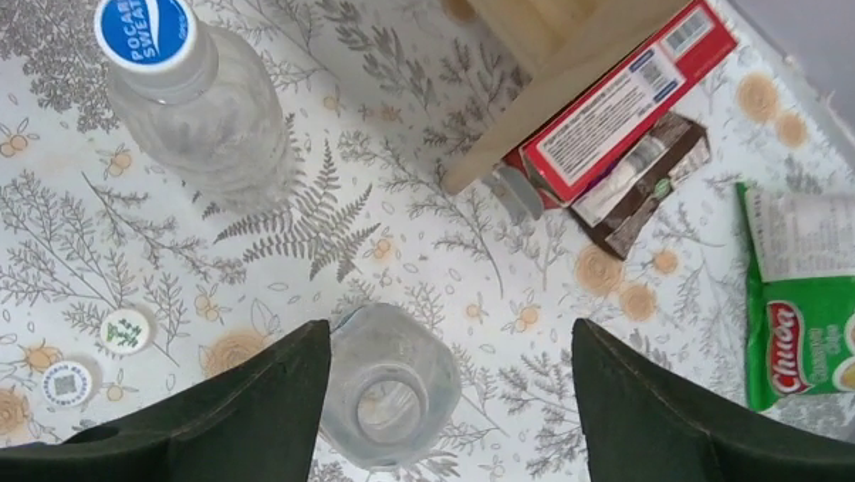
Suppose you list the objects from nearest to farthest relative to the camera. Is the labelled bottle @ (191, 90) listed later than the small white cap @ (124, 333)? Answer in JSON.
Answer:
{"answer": "no"}
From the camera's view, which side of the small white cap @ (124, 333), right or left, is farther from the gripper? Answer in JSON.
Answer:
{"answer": "left"}
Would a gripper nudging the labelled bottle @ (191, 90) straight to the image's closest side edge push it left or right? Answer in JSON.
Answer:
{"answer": "left"}
